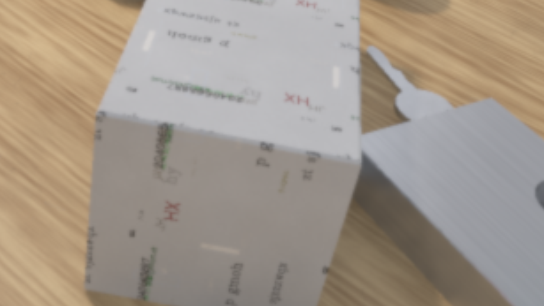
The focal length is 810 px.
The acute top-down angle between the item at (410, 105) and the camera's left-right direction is 75 deg.
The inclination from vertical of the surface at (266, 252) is 0 deg.
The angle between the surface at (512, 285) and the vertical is 90 deg.
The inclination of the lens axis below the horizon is 39 deg.
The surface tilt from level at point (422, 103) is 0 deg.
